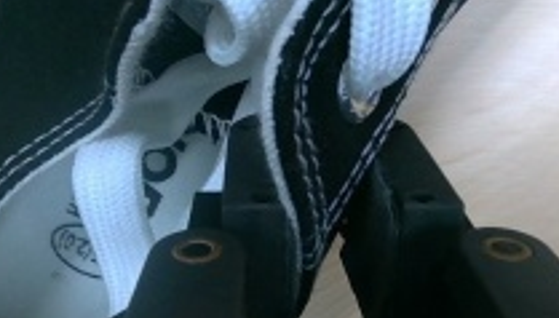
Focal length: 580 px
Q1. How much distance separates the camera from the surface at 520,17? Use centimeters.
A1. 14

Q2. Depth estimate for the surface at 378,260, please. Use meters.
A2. 0.09

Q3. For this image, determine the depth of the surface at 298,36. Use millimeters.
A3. 80

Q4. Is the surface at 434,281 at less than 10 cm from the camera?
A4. Yep

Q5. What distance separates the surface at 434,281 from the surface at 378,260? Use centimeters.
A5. 1

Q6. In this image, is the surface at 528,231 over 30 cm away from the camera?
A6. Nope

